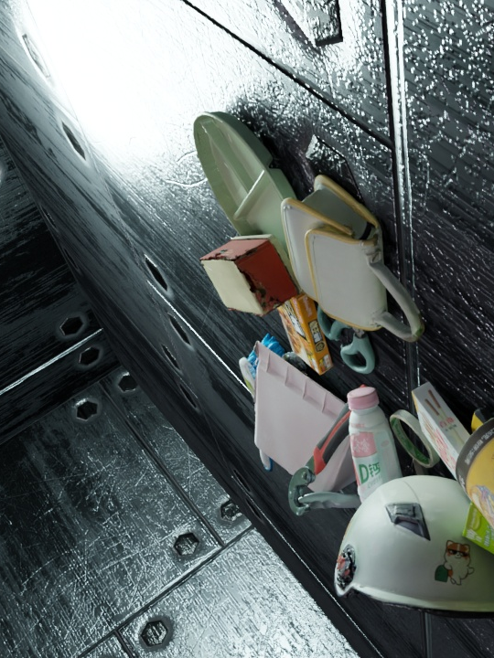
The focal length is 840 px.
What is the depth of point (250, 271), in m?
1.05
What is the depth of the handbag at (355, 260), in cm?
89.3
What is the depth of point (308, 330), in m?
1.18
